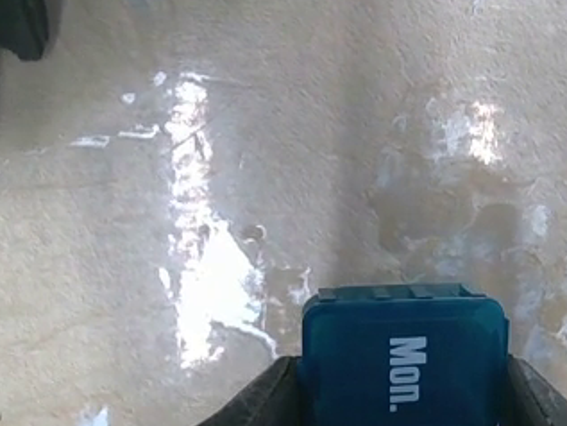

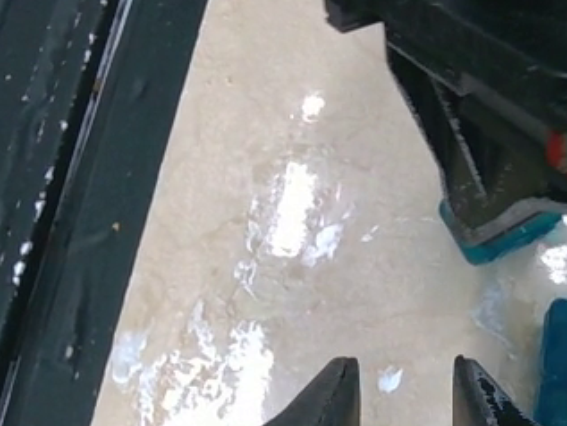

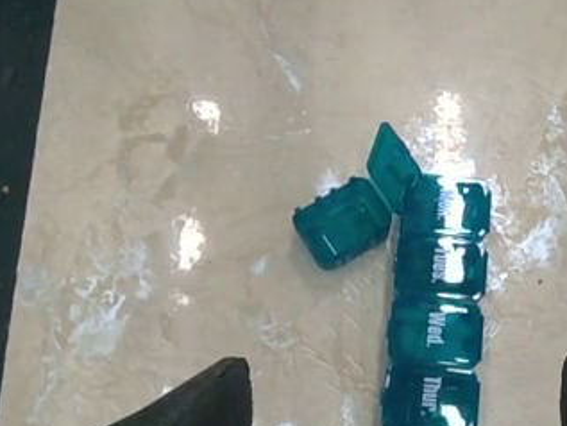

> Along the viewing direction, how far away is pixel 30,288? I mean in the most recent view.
337 mm
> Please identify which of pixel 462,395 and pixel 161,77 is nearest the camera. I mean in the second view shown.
pixel 462,395
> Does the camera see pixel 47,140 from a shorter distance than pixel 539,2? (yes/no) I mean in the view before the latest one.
no
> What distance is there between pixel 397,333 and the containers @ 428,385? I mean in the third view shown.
25 mm
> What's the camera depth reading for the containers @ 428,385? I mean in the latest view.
279 mm
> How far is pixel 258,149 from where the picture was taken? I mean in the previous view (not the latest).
296 mm
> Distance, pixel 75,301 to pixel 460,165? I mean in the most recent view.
189 mm
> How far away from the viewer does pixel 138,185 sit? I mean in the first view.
160 mm
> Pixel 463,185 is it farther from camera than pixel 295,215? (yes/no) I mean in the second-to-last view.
no
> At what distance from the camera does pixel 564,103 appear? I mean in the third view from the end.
144 mm
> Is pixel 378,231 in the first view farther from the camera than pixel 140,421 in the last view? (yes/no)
yes
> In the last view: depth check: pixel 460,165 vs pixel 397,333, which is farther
pixel 460,165
